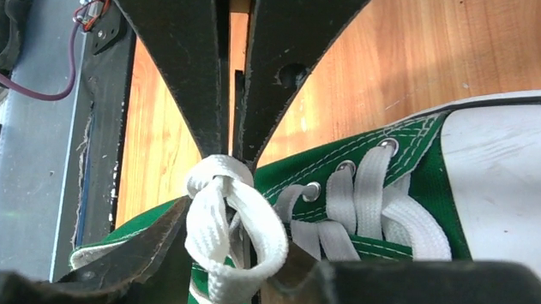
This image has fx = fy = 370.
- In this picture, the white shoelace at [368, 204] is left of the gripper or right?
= right
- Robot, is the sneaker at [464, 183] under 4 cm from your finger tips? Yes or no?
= No.
